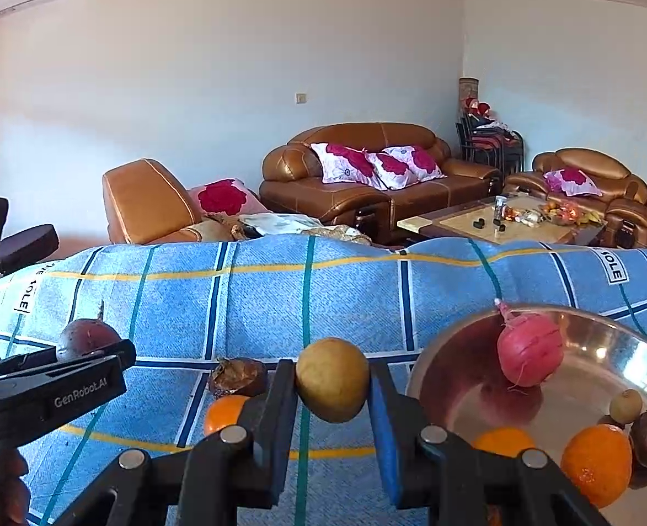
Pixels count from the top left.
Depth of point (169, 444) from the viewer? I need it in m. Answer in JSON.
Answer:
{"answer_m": 0.178}
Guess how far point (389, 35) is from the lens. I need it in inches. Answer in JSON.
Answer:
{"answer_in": 114.2}
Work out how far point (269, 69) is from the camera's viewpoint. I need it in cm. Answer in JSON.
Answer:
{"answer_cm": 236.2}
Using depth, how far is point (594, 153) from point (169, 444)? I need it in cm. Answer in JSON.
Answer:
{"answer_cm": 400.1}
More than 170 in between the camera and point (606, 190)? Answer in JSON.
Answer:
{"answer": false}
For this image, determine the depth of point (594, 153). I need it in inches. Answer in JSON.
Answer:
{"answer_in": 101.3}
